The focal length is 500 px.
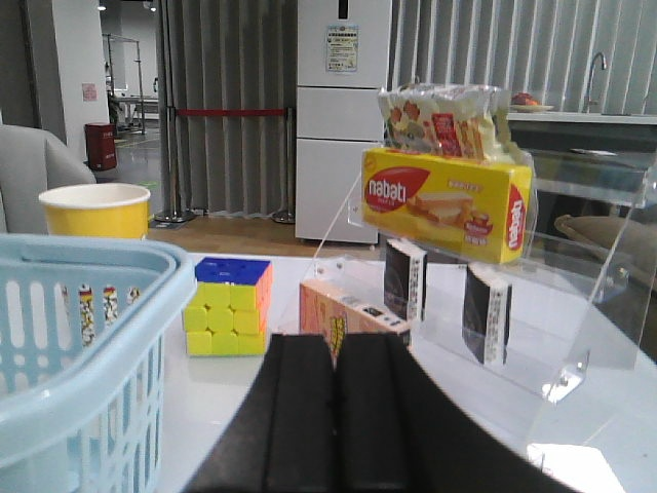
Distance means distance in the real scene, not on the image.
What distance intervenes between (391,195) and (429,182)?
0.188 ft

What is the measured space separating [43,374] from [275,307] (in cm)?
35.1

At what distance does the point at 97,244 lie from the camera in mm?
385

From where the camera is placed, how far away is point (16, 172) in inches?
63.40

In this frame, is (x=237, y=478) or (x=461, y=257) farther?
(x=461, y=257)

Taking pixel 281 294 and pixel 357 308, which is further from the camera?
pixel 281 294

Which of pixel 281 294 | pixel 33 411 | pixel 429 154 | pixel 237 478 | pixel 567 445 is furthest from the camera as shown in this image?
pixel 281 294

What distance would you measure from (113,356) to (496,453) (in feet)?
0.665

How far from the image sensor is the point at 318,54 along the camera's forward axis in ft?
10.803

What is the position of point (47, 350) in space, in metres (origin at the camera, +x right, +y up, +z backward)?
(-0.217, -0.091, -0.399)

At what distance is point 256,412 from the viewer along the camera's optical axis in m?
0.084

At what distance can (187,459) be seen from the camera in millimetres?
432

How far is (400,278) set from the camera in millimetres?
515

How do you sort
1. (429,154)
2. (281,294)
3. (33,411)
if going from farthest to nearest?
(281,294) > (429,154) > (33,411)

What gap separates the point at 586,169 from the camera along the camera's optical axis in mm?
477

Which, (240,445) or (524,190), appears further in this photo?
(524,190)

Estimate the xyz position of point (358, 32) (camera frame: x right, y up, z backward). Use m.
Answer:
(0.214, 1.285, -3.229)

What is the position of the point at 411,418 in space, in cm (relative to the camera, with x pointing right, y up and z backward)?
(1.4, -2.9, -8.1)

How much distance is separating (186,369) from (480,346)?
1.048ft

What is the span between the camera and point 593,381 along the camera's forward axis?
563mm

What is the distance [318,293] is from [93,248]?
24.8 cm

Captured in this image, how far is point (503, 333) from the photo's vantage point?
439 millimetres
